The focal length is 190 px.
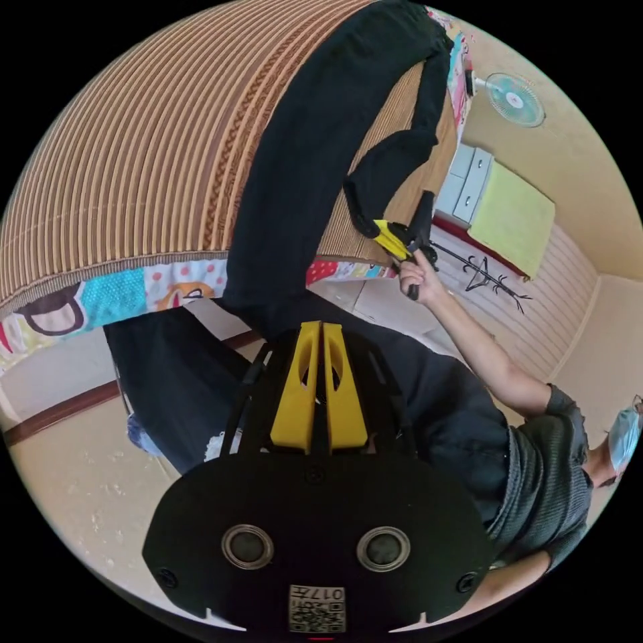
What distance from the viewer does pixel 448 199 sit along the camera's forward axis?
145.5 cm

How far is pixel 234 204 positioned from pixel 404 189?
0.53 meters

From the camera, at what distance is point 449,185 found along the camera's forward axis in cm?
138.4

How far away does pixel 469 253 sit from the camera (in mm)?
1804

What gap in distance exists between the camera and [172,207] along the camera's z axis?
175 millimetres

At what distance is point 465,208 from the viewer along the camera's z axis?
4.583ft

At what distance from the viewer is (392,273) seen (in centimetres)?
110.5

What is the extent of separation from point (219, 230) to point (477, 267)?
2.63 m

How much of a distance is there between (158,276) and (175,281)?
0.03m

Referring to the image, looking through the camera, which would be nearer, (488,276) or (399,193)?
(399,193)

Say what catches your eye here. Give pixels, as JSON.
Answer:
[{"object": "cartoon-print sheet", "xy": [100, 301]}, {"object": "bamboo mat", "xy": [134, 147]}, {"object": "black pants", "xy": [315, 154]}]

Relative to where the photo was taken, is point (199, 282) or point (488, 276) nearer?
point (199, 282)

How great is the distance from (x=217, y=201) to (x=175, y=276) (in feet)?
0.43

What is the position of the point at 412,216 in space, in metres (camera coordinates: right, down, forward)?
(0.376, -0.471, 0.675)

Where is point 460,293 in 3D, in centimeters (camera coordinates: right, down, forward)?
(183.8, -44.9, 213.6)

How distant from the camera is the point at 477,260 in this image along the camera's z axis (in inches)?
69.87

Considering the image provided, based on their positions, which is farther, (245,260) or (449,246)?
(449,246)

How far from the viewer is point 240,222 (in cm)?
25.4
